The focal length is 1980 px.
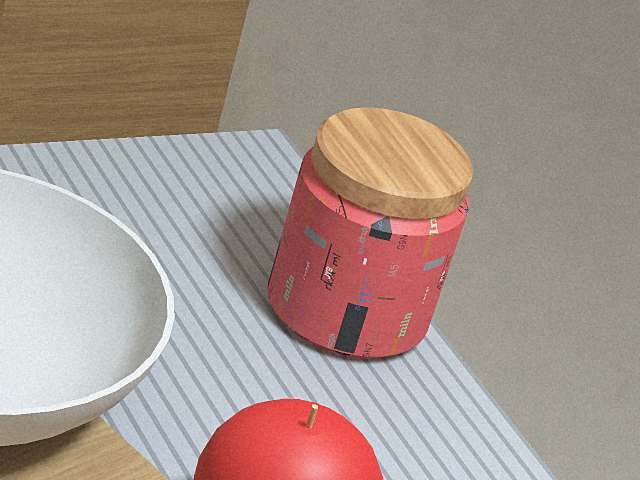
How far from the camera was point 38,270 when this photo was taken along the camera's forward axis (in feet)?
2.955

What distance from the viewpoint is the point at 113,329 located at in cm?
87.4

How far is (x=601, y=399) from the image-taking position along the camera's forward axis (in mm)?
2228

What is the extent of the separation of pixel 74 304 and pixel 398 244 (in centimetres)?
14.8

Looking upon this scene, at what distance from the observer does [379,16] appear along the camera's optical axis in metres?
2.881

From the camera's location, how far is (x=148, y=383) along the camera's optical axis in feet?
2.897

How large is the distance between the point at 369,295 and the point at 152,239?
128 millimetres

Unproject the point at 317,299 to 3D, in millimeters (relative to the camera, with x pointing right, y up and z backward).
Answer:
(-1, -28, -917)

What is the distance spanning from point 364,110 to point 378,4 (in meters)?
2.000

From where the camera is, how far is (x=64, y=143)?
1029 millimetres

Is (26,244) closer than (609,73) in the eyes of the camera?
Yes

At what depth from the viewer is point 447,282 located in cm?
234.9

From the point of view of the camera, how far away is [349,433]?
2.552 ft

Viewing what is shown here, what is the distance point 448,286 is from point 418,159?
144.1 cm

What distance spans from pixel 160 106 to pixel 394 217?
149.4 cm

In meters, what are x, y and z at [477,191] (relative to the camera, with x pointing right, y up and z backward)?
(0.202, 0.062, -2.539)

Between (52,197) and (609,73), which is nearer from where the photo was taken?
(52,197)

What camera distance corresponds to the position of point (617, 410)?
2.218 meters

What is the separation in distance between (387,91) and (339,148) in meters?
1.810

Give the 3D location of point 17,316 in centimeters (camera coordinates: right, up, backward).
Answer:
(-13.6, -3.4, -89.0)

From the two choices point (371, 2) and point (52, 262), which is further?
point (371, 2)
